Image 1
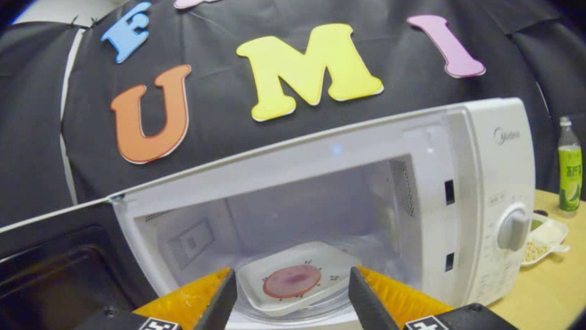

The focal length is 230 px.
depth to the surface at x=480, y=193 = 13.4 cm.
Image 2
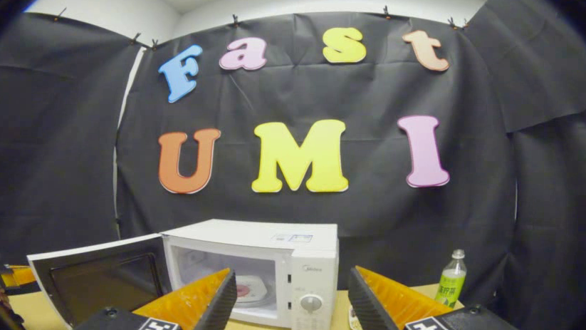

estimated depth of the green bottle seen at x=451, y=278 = 36.5 cm.
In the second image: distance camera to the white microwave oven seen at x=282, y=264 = 40.1 cm.
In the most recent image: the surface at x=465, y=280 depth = 62.6 cm.
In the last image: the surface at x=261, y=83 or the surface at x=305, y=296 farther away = The surface at x=261, y=83.
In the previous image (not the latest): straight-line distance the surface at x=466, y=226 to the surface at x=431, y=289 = 9.0 cm.
